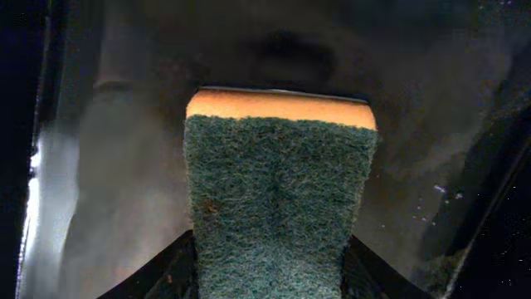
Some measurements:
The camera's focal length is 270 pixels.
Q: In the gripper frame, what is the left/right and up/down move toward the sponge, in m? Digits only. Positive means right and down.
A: (+0.004, -0.030)
